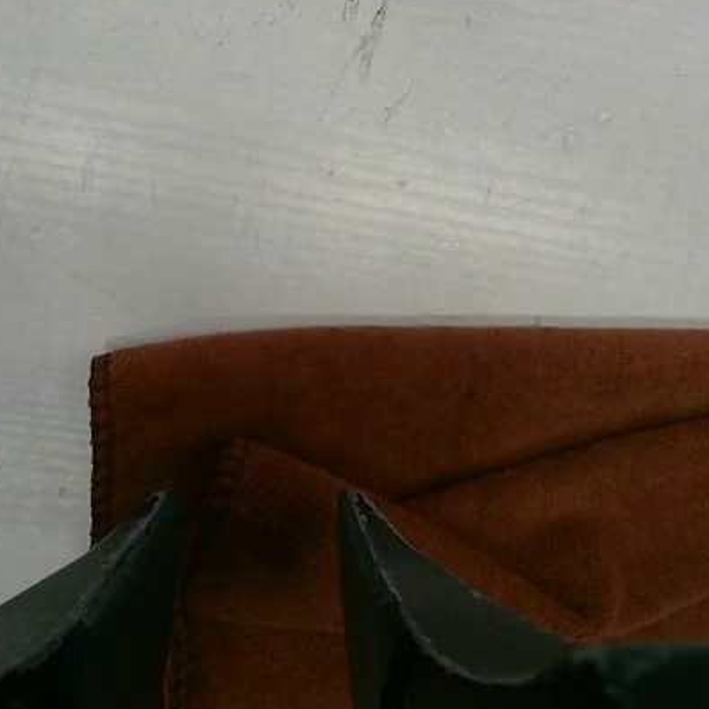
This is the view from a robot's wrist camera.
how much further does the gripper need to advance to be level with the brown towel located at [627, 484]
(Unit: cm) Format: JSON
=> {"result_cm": 2.6}
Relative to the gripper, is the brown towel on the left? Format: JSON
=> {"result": false}
